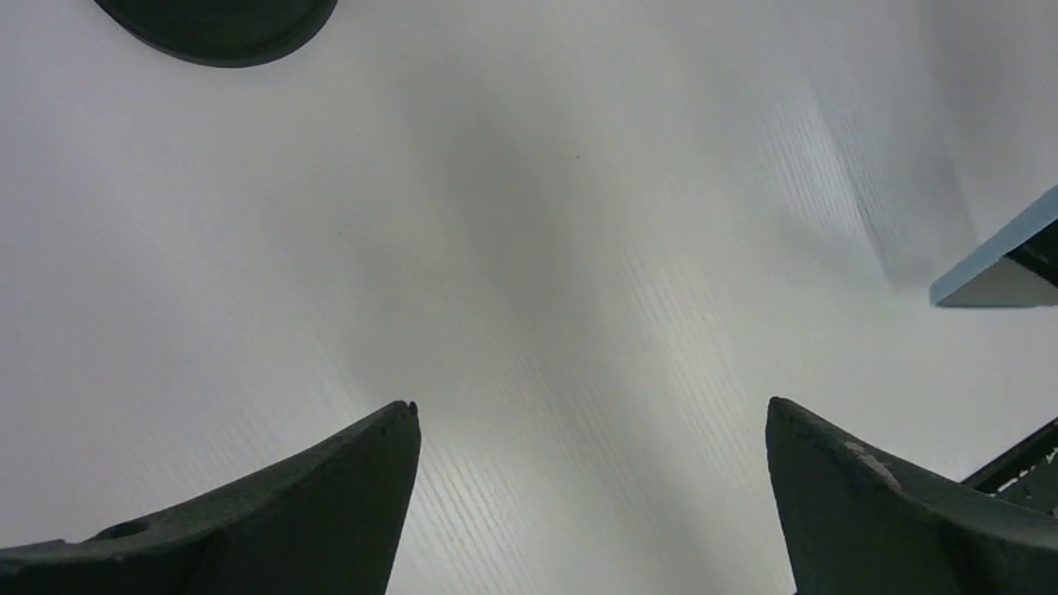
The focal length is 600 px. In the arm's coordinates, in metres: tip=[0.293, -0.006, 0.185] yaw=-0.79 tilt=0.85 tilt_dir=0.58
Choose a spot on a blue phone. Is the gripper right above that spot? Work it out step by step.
Blue phone: at (1057, 255)
Where the gripper would land: (520, 351)
Error right in the image ≈ 0.203 m
Error up in the image ≈ 0.043 m
Image right, in the arm's axes = (cos(yaw), sin(yaw)) = (cos(-0.79), sin(-0.79)) = (0.704, -0.710)
Image up, in the arm's axes = (-sin(yaw), cos(yaw)) = (0.710, 0.704)
Move = error right * image right + error up * image up = 0.203 * (0.704, -0.710) + 0.043 * (0.710, 0.704) = (0.173, -0.114) m
Target = tip + move = (0.293, -0.006) + (0.173, -0.114) = (0.466, -0.120) m
Distance to move = sqrt(0.173^2 + (-0.114)^2) = 0.207 m
Lined up (within 0.02 m)? 0.207 >= 0.02, so no
